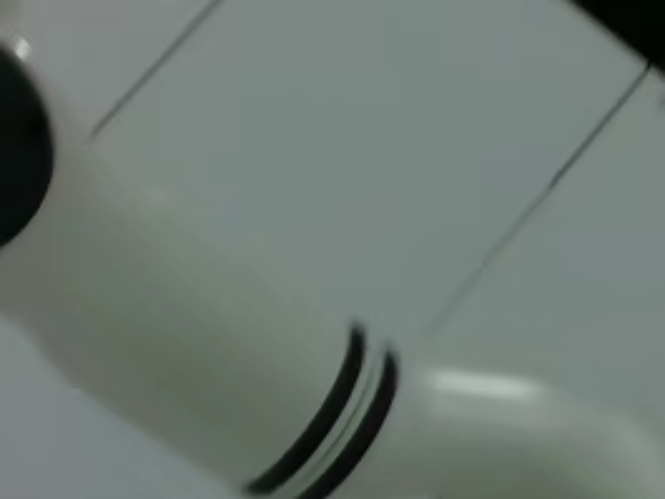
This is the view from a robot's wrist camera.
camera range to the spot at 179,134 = 4.1 feet
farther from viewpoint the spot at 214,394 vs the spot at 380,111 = the spot at 380,111
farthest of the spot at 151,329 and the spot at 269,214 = the spot at 269,214
